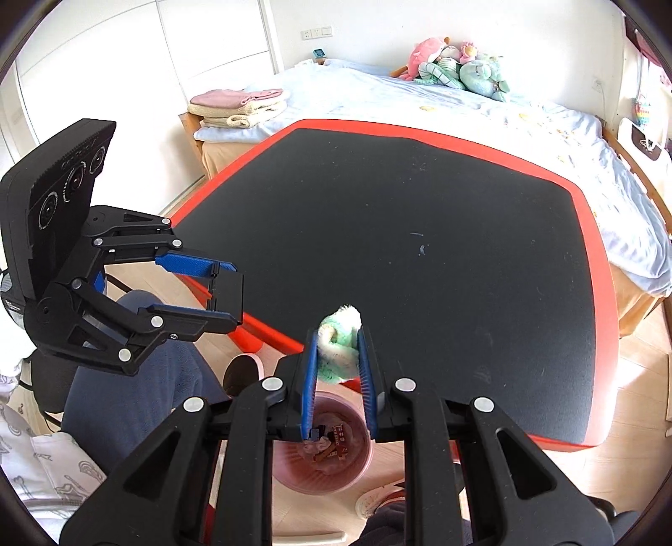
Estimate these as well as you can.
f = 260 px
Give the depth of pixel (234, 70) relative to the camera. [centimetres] 126.9 cm.
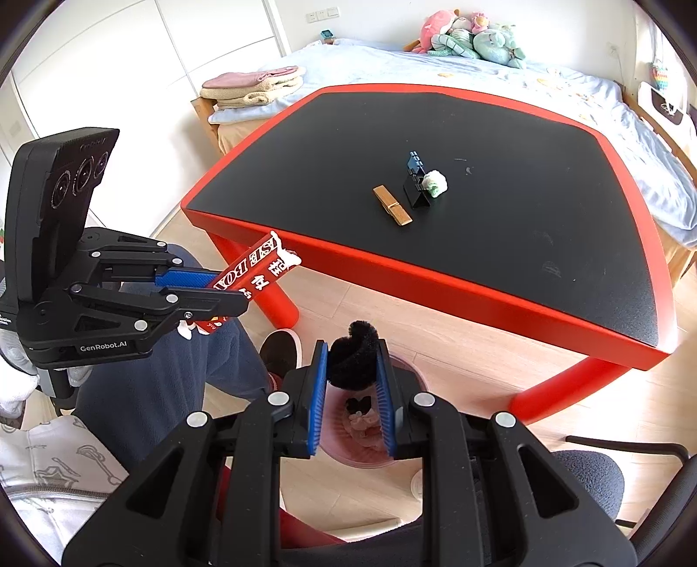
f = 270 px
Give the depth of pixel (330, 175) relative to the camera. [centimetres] 31.6 cm.
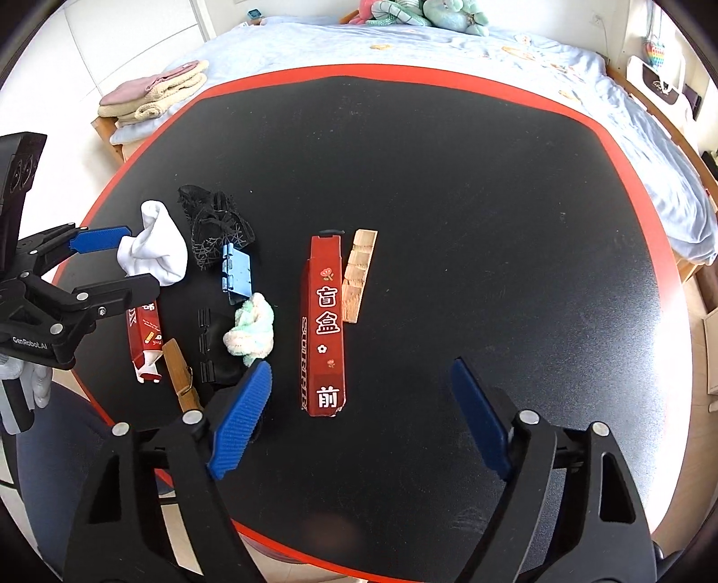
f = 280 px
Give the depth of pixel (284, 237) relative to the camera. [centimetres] 17.2 cm.
